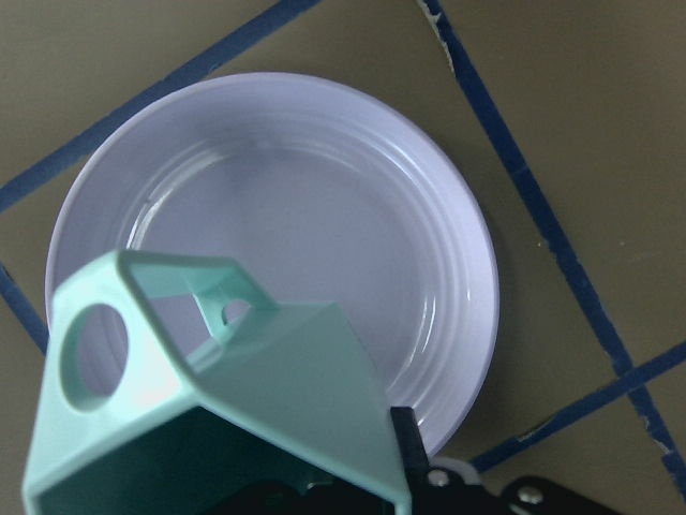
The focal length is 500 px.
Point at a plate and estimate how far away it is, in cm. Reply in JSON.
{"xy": [294, 176], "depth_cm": 23.3}
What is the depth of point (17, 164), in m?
0.24
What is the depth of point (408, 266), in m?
0.24
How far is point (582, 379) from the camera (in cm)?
25.3
